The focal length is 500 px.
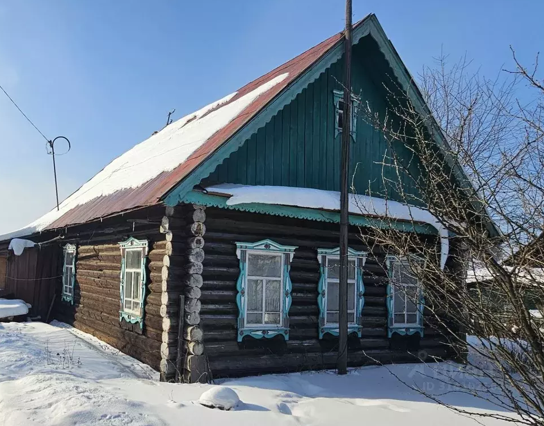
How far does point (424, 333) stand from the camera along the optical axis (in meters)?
10.2

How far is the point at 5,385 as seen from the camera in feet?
19.9

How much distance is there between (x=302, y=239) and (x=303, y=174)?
118 cm

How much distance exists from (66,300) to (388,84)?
997 centimetres

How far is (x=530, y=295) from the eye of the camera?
3.62m

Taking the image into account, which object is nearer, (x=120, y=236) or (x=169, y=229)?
(x=169, y=229)

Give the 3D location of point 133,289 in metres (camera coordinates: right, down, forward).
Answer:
(-2.56, 1.42, 9.30)

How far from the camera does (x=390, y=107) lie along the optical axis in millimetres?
10454

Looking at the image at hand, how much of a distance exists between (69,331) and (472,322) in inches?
409

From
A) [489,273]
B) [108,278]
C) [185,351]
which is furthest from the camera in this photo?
[108,278]

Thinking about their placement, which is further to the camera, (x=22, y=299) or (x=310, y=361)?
(x=22, y=299)

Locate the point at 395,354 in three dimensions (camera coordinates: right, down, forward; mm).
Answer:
(2361, 2702, 9608)

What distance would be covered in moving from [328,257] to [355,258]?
63 centimetres

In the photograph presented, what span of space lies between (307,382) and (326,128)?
4550 millimetres

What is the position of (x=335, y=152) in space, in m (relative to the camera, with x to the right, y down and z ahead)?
(1.20, -1.14, 9.47)

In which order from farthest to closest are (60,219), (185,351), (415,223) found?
(60,219) > (415,223) > (185,351)

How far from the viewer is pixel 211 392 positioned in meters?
5.71

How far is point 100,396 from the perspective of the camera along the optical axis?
5.42m

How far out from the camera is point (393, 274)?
988cm

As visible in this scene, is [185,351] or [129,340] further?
[129,340]

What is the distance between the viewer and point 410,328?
32.6ft

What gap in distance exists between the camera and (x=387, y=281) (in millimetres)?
9271

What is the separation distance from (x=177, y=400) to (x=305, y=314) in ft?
10.6
